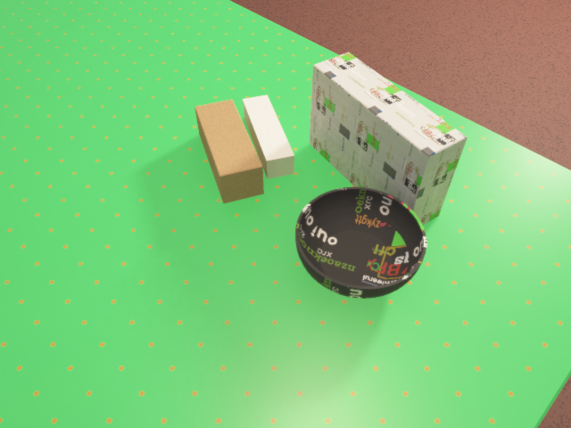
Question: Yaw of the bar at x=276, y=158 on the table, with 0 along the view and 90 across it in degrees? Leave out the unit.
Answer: 16

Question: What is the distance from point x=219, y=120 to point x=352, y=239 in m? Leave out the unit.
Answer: 0.18

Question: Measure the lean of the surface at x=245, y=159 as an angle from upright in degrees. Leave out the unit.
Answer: 90

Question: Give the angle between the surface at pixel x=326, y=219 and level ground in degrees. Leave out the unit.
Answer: 50

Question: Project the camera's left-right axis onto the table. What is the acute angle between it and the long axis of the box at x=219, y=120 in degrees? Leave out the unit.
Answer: 71

